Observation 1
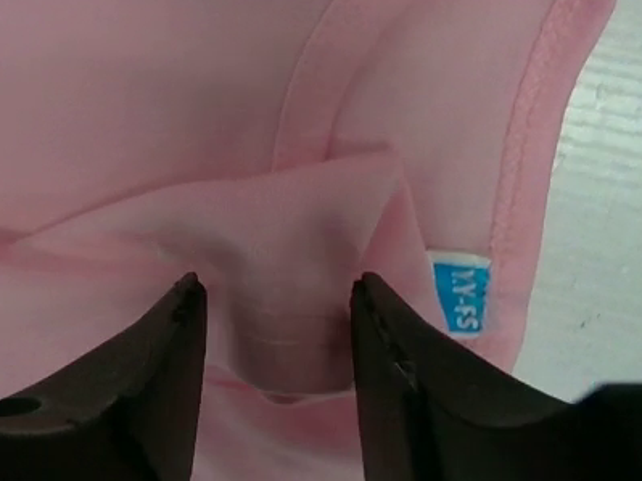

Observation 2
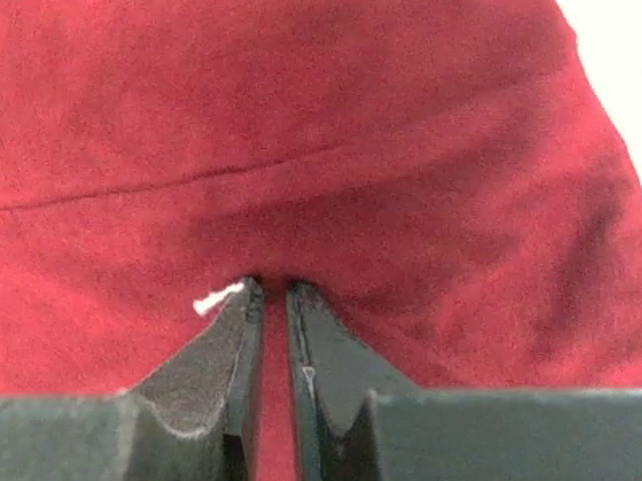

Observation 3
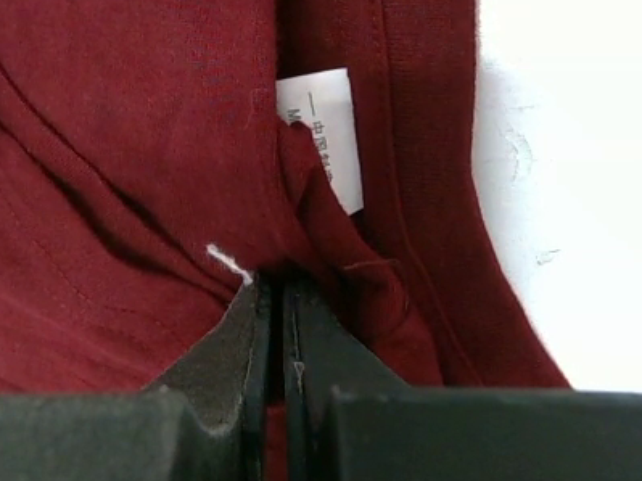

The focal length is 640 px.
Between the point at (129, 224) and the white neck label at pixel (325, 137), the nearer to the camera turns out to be the white neck label at pixel (325, 137).
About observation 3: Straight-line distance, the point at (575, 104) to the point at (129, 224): 98 millimetres.
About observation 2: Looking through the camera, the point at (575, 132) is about 118 millimetres away.
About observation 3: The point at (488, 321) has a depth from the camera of 134 millimetres.
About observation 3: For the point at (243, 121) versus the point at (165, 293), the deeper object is the point at (165, 293).
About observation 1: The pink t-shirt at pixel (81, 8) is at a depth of 158 millimetres.
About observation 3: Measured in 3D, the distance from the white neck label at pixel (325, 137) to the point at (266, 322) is 37 millimetres.
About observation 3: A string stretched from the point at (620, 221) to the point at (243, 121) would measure 72 millimetres.
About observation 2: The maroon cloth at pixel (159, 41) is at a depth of 127 millimetres.
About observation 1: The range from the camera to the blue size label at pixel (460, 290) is 163 millimetres.
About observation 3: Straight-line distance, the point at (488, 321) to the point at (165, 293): 73 millimetres.
